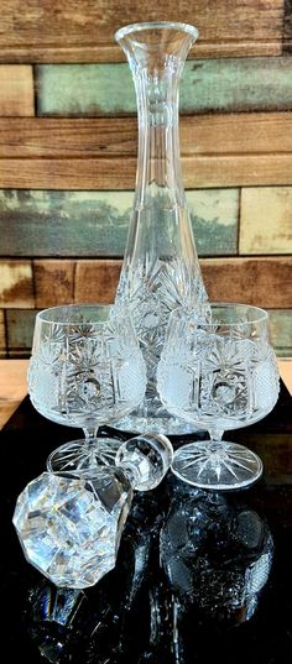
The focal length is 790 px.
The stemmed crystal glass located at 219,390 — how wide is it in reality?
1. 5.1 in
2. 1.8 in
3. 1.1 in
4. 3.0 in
4. 3.0 in
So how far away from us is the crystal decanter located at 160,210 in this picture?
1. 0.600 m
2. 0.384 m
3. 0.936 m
1. 0.600 m
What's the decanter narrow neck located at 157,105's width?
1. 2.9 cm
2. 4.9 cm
1. 2.9 cm
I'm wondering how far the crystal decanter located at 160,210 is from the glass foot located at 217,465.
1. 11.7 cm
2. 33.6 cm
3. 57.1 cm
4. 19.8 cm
4. 19.8 cm
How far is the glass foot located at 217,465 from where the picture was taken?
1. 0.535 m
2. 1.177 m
1. 0.535 m
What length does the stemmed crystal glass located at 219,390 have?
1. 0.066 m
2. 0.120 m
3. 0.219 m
2. 0.120 m
